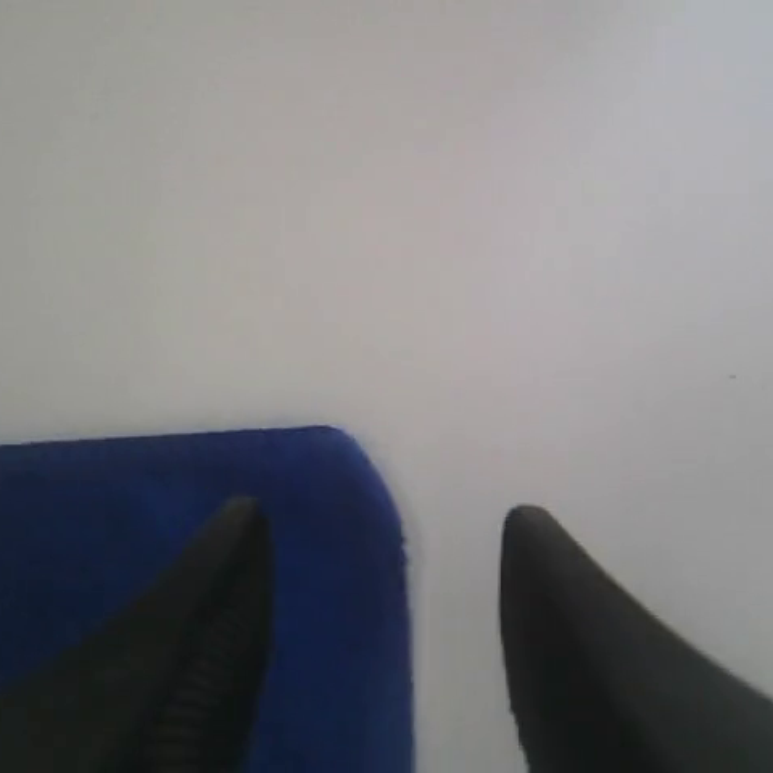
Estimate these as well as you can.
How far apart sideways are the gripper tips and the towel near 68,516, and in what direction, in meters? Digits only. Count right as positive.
-0.071
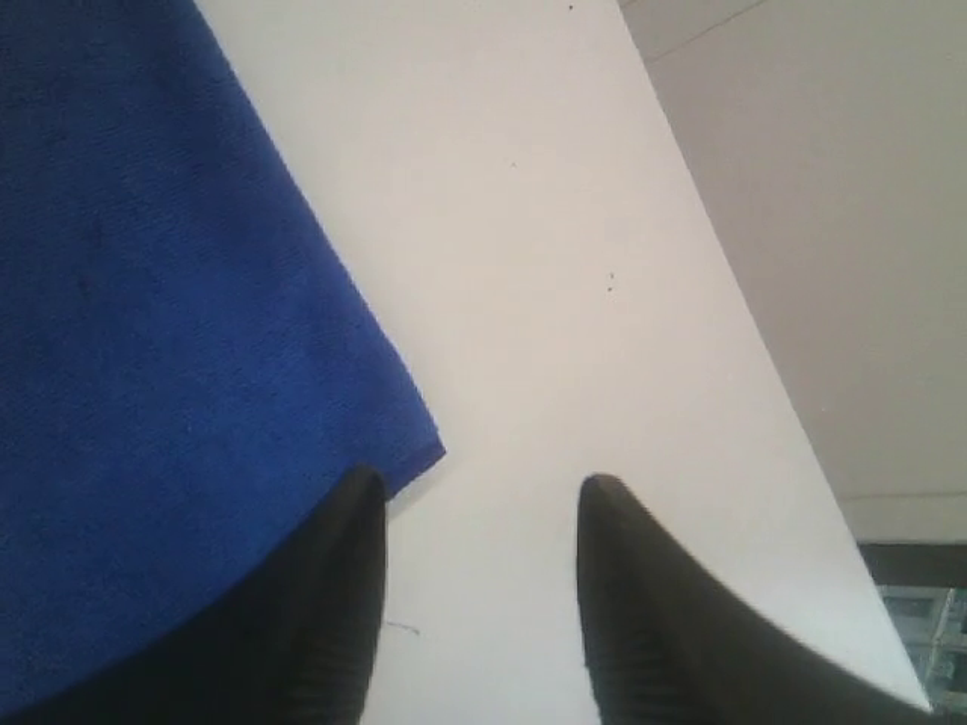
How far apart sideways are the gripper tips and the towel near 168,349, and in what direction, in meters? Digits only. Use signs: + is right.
-0.068
